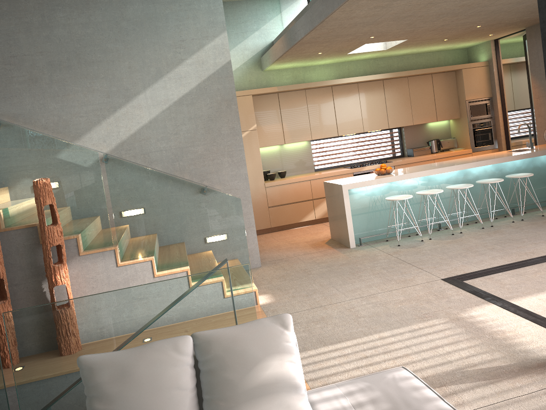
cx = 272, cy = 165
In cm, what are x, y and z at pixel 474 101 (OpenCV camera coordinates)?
(396, -125, 927)

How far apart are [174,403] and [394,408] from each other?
3.23 ft

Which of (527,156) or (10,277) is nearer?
(10,277)

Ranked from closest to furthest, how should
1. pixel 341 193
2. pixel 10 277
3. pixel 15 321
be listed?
1. pixel 15 321
2. pixel 10 277
3. pixel 341 193

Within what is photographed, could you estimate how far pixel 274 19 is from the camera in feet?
29.4

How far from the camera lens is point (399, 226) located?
22.7 feet

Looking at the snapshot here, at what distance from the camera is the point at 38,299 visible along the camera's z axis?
4.41 metres

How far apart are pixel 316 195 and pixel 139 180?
4.48 metres

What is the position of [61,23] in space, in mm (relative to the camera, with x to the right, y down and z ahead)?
(-2561, -1710, 5694)

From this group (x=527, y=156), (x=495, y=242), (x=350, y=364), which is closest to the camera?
(x=350, y=364)

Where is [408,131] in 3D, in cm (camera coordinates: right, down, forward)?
(276, -69, 963)

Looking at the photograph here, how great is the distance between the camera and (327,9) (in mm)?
5296

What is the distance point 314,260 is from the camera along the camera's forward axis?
20.5 ft

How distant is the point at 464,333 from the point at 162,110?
4216mm

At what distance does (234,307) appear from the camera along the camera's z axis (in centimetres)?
275

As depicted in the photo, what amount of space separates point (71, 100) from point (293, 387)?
481cm

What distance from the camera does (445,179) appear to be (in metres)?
7.07

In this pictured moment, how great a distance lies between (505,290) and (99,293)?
11.8 feet

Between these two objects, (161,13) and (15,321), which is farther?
(161,13)

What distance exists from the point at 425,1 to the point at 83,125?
14.1ft

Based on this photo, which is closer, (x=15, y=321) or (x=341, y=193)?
(x=15, y=321)

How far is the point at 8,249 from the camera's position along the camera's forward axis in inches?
171

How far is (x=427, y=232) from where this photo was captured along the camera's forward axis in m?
6.86
